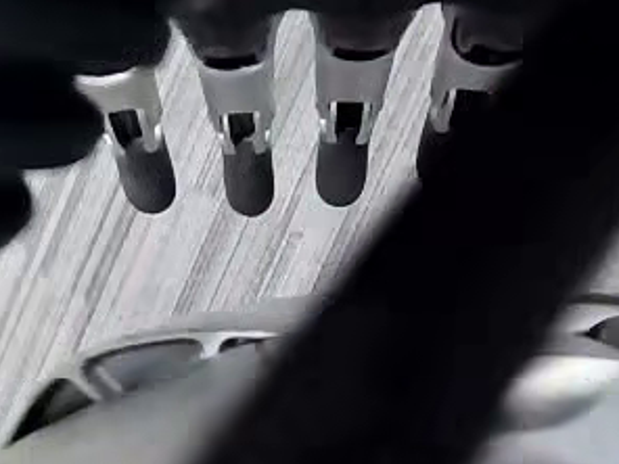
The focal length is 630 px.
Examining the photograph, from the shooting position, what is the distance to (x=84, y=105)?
0.066 m

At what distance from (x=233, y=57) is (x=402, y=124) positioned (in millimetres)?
516

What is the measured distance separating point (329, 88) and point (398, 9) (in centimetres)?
6.5

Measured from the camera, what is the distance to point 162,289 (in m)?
0.660

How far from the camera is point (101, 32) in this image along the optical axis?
2.30 inches

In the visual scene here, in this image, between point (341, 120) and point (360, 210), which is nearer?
point (341, 120)

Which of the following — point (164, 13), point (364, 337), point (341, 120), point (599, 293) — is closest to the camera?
point (164, 13)

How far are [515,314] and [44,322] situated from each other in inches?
27.06

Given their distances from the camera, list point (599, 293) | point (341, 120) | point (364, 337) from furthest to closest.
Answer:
1. point (599, 293)
2. point (341, 120)
3. point (364, 337)

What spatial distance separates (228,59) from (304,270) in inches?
19.65

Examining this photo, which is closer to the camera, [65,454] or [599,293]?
[65,454]

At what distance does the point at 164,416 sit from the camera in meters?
0.117

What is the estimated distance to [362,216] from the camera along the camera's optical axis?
61.4 centimetres

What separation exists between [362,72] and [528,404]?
0.122 m

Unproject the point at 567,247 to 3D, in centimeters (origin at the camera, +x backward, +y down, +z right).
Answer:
(-10.5, 0.3, 4.0)

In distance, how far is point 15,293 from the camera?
28.10 inches

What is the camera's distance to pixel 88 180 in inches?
27.90

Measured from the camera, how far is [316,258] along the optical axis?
2.024 feet

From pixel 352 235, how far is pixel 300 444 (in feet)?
1.689

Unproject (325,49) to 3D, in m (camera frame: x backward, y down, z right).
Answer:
(-0.149, -0.041, 0.003)

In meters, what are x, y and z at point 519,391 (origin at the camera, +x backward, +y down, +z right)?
(-0.210, 0.053, 0.068)

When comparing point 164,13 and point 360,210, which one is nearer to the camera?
point 164,13

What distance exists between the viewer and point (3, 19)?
0.170ft
